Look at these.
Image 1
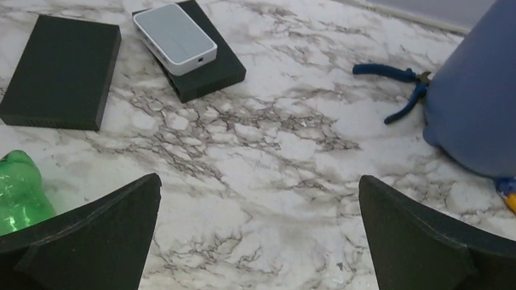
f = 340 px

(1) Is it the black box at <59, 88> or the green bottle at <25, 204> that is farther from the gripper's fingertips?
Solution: the black box
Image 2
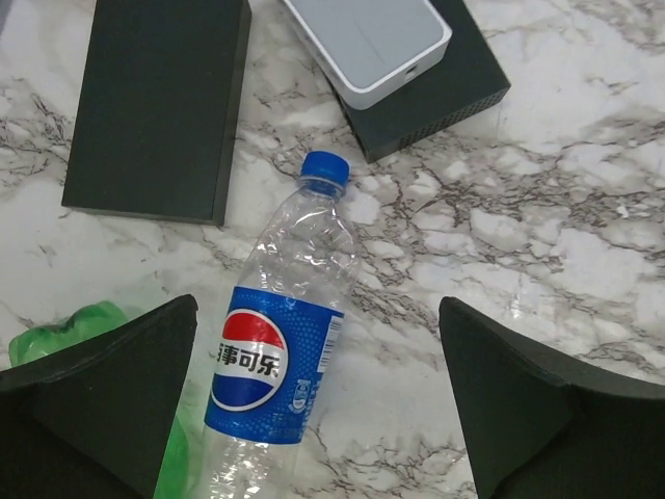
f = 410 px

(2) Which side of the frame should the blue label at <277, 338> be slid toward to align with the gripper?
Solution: right
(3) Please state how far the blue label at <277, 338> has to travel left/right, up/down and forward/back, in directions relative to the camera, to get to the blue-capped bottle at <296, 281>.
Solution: 0.8 cm right, then 2.9 cm up, then 1.7 cm forward
